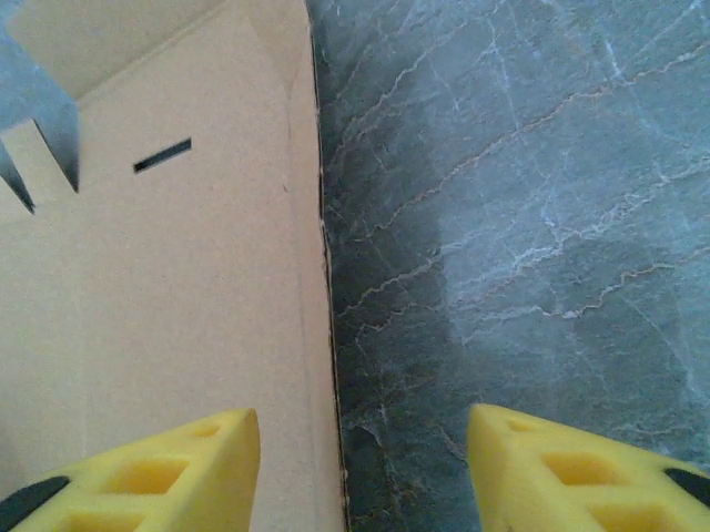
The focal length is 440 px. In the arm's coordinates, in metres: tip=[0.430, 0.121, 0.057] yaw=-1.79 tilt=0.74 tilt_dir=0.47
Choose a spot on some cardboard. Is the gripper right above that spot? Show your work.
Cardboard: pixel (166, 293)
Where the gripper would land: (424, 394)
Error right in the image ≈ -0.105 m
Error up in the image ≈ 0.031 m
Image right, in the arm's axes = (cos(yaw), sin(yaw)) = (cos(-1.79), sin(-1.79)) = (-0.217, -0.976)
Image up, in the arm's axes = (-sin(yaw), cos(yaw)) = (0.976, -0.217)
Move = error right * image right + error up * image up = -0.105 * (-0.217, -0.976) + 0.031 * (0.976, -0.217) = (0.053, 0.096) m
Target = tip + move = (0.430, 0.121) + (0.053, 0.096) = (0.483, 0.217) m
Length of the move = sqrt(0.053^2 + 0.096^2) = 0.110 m
Lined up (within 0.02 m)? 0.110 >= 0.02, so no
